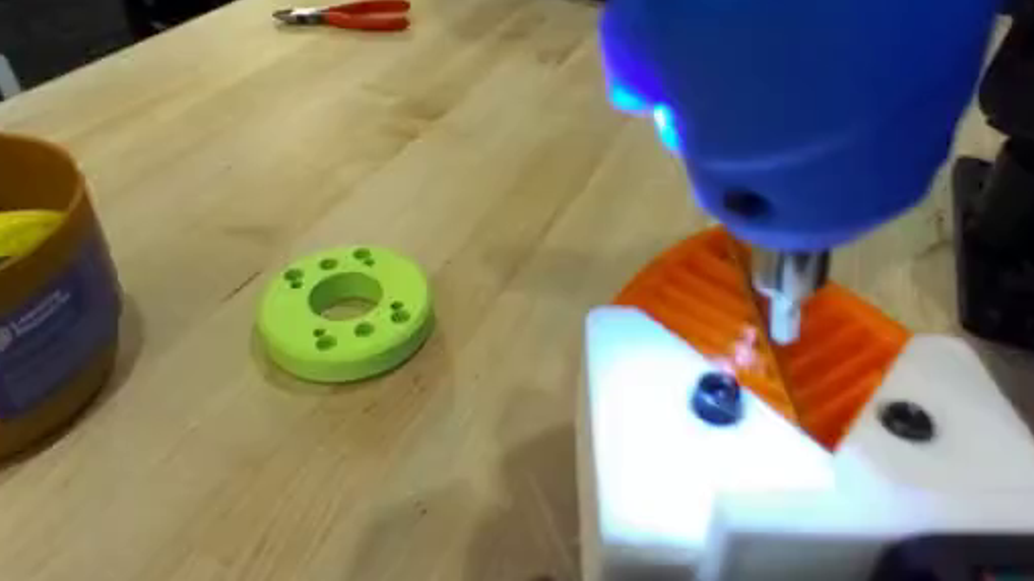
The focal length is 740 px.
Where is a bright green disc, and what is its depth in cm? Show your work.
Pixel: (346, 317)
Opposite edges: (259, 329), (429, 300)
Span in pixels = sqrt((429 - 259)**2 + (329 - 300)**2) = 172 px
Actual span ~ 8.4 cm
Distance = focal length * actual span / span in pixels = 740 * 8.4 / 172 = 36.1 cm
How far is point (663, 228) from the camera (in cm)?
48.0
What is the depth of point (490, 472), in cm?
32.7
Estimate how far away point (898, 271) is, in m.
0.456
